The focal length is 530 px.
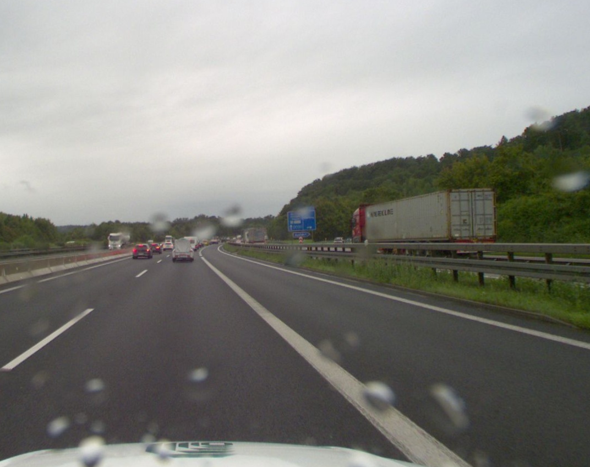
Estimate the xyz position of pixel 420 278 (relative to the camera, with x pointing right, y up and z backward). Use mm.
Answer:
(3545, -1351, -17245)

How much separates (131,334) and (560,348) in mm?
6210

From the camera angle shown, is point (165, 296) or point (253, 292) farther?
point (253, 292)

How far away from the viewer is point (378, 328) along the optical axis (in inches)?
380

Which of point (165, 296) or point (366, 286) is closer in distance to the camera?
point (165, 296)

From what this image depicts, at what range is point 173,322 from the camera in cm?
994

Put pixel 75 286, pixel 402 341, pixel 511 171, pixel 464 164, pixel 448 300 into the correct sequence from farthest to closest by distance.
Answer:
1. pixel 464 164
2. pixel 511 171
3. pixel 75 286
4. pixel 448 300
5. pixel 402 341

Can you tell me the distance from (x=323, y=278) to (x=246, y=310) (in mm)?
10594

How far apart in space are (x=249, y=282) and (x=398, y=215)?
17780 mm

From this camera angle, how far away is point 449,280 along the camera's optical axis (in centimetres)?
1741

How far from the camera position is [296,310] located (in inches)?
470

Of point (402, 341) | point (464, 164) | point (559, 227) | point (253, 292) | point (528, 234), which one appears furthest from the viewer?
point (464, 164)

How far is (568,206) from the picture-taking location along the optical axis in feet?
131

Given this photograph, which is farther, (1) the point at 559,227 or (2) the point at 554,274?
(1) the point at 559,227

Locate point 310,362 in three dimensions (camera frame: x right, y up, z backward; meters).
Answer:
(0.13, -1.59, -6.87)

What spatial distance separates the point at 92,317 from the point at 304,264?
21.4m

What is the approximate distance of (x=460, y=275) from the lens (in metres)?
18.8

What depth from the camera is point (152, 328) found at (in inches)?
360

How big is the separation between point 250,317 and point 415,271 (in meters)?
8.10

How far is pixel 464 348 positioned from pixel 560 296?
5.16 meters

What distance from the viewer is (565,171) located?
142 ft

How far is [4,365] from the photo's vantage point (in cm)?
627

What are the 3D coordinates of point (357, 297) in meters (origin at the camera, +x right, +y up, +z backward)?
(1.49, -1.68, -14.78)
